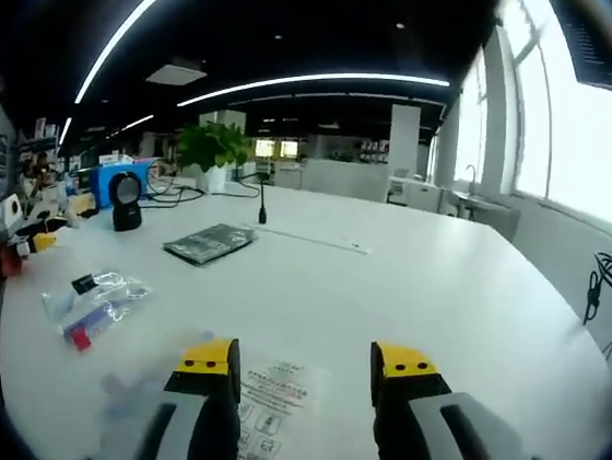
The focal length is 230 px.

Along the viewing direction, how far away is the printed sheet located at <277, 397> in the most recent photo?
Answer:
I'd estimate 5.2 inches.
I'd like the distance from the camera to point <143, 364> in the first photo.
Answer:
I'd estimate 5.3 inches.
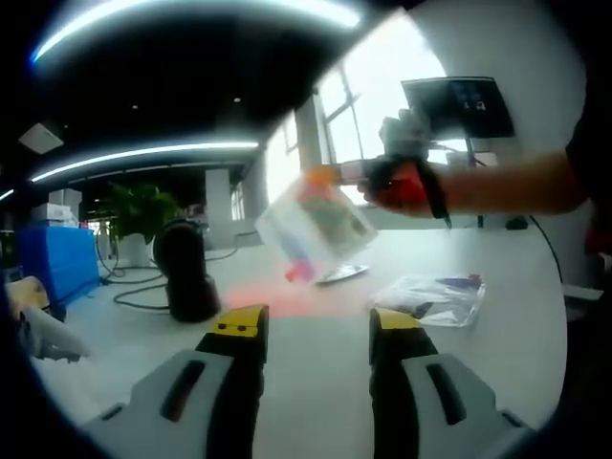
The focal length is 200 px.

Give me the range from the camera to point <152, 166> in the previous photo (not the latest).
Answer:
Roughly 47.3 inches from the viewpoint.
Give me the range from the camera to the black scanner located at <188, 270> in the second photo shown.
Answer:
9.2 inches or so.
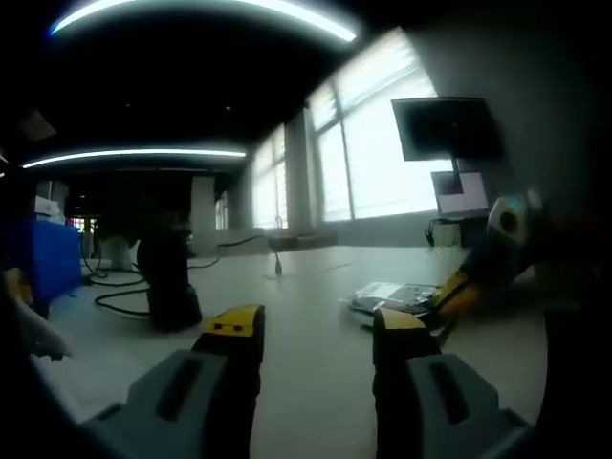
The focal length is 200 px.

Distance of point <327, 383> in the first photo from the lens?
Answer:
Looks like 5.9 inches.
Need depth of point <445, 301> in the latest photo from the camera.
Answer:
Approximately 8.2 inches.
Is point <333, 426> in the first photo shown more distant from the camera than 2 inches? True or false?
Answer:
true
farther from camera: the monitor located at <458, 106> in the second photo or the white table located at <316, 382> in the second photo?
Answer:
The monitor is further away.
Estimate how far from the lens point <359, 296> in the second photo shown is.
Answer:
12.2 inches or so.
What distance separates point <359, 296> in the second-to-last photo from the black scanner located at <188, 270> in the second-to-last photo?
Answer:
Just about 10.3 inches.
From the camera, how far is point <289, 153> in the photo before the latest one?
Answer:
130.5 inches, roughly.
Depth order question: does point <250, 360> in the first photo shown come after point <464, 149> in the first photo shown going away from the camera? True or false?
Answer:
false
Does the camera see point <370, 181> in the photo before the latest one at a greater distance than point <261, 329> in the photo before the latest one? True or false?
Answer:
true
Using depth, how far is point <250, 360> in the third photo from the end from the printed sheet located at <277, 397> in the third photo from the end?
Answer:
Estimated: 1.7 inches.
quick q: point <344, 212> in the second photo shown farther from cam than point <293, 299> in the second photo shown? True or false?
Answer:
false
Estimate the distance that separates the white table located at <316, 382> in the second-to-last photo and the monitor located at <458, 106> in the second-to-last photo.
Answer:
Close to 48.2 inches.
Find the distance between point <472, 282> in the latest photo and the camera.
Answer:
7.7 inches.
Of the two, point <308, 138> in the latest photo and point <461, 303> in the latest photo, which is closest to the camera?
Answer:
Should be point <461, 303> in the latest photo.
